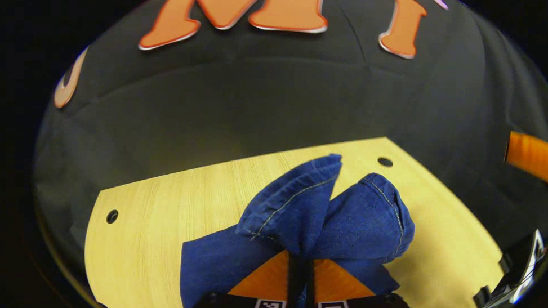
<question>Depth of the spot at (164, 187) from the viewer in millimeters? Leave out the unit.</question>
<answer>376</answer>
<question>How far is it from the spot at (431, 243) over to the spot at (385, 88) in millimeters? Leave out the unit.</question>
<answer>457</answer>
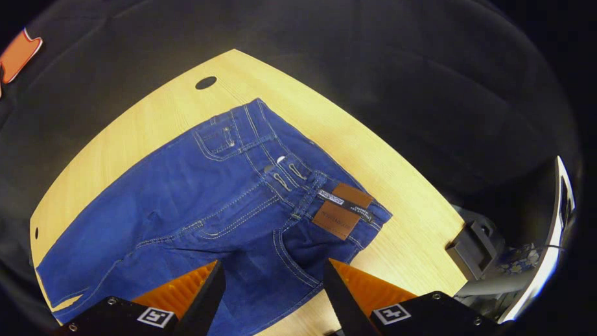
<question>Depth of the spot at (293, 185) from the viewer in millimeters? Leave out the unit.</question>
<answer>236</answer>
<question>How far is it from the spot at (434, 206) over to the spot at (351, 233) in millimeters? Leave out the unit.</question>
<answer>140</answer>
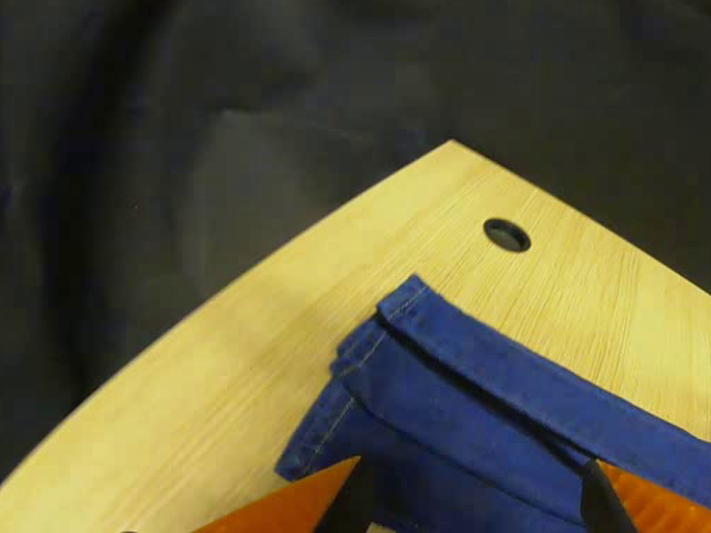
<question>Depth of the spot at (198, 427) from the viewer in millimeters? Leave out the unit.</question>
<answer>240</answer>
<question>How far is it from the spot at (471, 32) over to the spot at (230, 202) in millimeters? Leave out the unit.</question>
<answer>368</answer>
